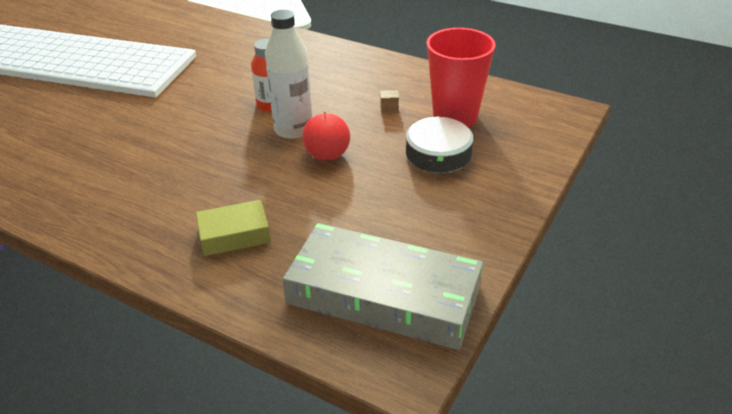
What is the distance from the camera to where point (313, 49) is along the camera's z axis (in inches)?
45.13

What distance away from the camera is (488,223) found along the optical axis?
2.668ft

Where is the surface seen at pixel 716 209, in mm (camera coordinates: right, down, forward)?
(1099, 7, 2212)

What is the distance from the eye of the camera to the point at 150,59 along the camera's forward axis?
1.093 metres

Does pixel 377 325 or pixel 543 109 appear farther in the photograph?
pixel 543 109

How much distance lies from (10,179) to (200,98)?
28.1cm

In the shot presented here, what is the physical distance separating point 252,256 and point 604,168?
1.865 meters

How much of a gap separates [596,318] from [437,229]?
4.030 ft

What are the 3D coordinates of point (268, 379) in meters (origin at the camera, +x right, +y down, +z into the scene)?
(-0.243, 0.429, 1.747)

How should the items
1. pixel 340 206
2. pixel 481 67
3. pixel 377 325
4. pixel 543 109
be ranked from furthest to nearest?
pixel 543 109 → pixel 481 67 → pixel 340 206 → pixel 377 325

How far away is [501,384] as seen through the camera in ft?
5.661

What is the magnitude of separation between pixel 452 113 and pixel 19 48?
0.711 m

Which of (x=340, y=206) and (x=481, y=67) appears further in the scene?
(x=481, y=67)

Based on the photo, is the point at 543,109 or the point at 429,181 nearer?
the point at 429,181

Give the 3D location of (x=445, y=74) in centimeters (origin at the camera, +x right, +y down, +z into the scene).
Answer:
(10.2, -17.0, 90.4)

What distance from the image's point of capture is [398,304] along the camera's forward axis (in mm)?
671

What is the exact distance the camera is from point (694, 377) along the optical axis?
5.680ft

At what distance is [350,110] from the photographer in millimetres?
1003

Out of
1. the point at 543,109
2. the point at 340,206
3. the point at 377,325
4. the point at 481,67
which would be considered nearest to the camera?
the point at 377,325

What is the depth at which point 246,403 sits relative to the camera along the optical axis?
1.696 metres

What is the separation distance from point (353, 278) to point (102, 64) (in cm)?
62.7

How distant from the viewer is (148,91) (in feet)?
3.392

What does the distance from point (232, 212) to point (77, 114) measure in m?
0.364
